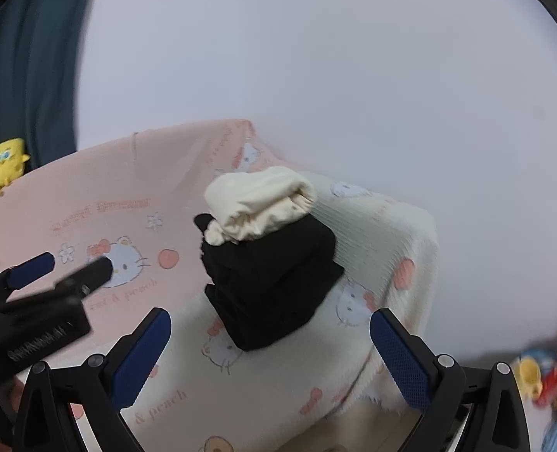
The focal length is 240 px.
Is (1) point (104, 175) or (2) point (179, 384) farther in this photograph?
(1) point (104, 175)

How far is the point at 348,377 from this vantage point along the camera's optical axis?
40.5 centimetres

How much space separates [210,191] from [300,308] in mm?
294

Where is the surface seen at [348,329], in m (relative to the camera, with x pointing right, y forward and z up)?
(0.154, 0.473, -0.223)

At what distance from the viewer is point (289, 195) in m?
0.423

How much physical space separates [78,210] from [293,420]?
29.94 inches

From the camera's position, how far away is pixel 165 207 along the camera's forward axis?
0.734 meters

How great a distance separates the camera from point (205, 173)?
82.6 centimetres

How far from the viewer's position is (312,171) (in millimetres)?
753

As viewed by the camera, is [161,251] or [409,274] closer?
[409,274]

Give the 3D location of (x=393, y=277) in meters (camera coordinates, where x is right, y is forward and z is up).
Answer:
(0.226, 0.424, -0.100)

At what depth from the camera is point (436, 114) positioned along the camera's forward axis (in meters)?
0.393

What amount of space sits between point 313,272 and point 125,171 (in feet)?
2.082

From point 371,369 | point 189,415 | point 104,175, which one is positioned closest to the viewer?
point 189,415

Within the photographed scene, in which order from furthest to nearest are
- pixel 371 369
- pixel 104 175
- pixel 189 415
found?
pixel 104 175 → pixel 371 369 → pixel 189 415

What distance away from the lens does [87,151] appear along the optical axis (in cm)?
53.9

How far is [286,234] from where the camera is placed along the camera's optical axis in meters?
0.430

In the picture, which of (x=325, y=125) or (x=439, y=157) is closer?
(x=439, y=157)

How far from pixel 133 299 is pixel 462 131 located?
2.973ft

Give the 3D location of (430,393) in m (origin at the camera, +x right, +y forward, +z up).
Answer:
(0.048, 0.049, -0.051)

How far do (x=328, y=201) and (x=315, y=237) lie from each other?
0.132 metres

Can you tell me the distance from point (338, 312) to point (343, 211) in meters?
0.229

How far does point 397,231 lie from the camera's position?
0.416m
